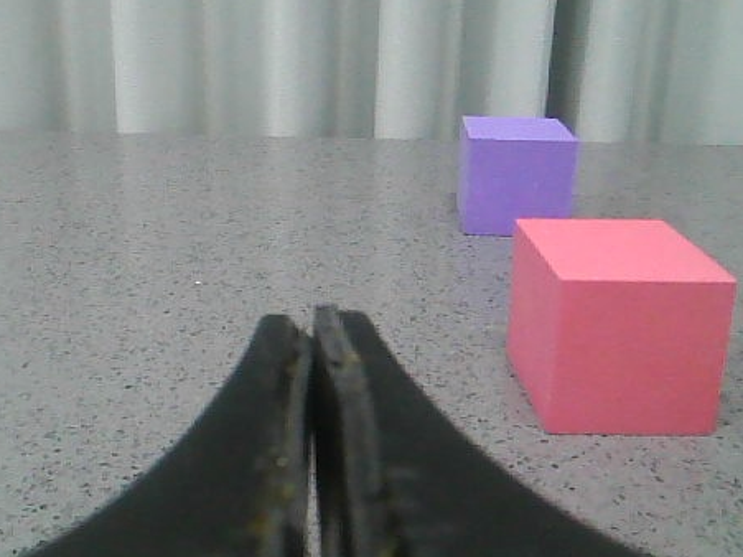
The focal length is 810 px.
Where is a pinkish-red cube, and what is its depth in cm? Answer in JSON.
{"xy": [621, 310], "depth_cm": 27.8}
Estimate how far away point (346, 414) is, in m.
0.091
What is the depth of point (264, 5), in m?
0.695
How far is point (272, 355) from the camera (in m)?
0.104
